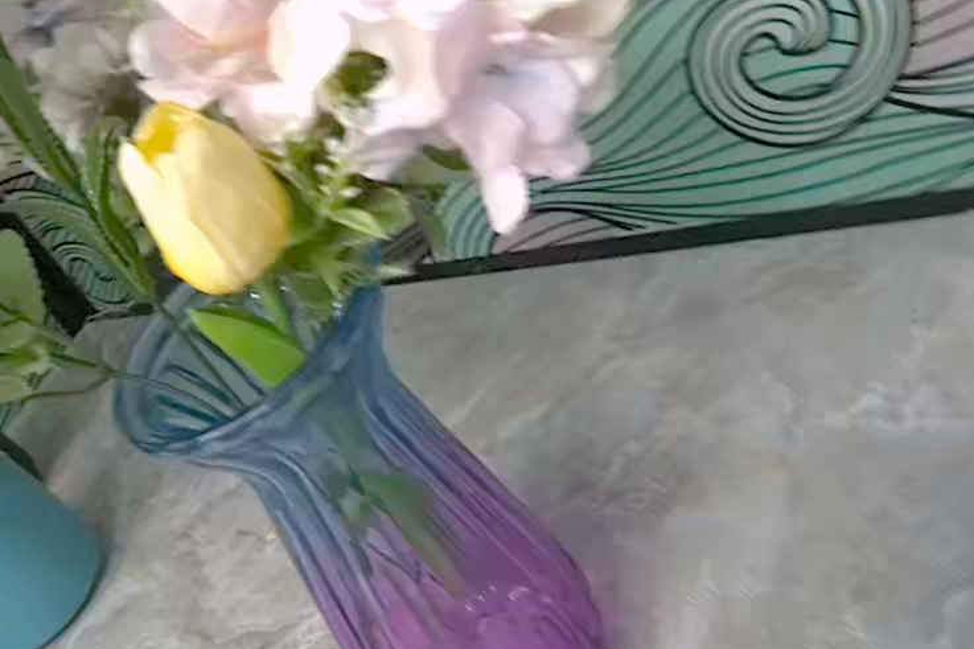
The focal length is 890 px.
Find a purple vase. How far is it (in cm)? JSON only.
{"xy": [457, 604], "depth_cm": 33.4}
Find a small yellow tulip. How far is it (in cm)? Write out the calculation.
Location: (201, 185)
Endpoints: (145, 115), (261, 274)
Size in pixels = sqrt((261 - 145)**2 + (274 - 115)**2) = 197 px
Real size ~ 4.2 cm
Depth = focal length * real size / size in pixels = 890 * 4.2 / 197 = 19.0 cm
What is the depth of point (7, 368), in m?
0.272
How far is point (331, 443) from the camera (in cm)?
28.7
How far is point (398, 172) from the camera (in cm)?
22.1
